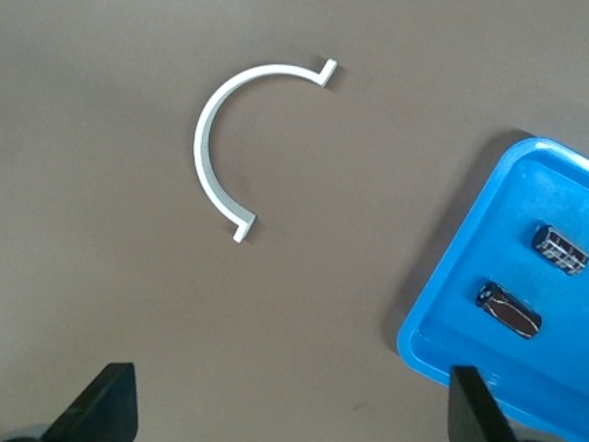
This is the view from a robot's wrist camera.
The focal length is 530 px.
Operator: Given a maximum fingertip travel of 77 centimetres, is the dark brown cylindrical capacitor located at column 493, row 299 out of reach of the gripper? Reply YES or NO.
Robot: NO
Operator: quick one: gripper goes right, does it move away from the white curved bracket located at column 243, row 217? Reply YES or NO.
Robot: YES
Operator: Does 70 centimetres of forward motion undershoot the white curved bracket located at column 243, row 217, in terms of where the gripper's fingertips end up? Reply YES or NO.
Robot: NO
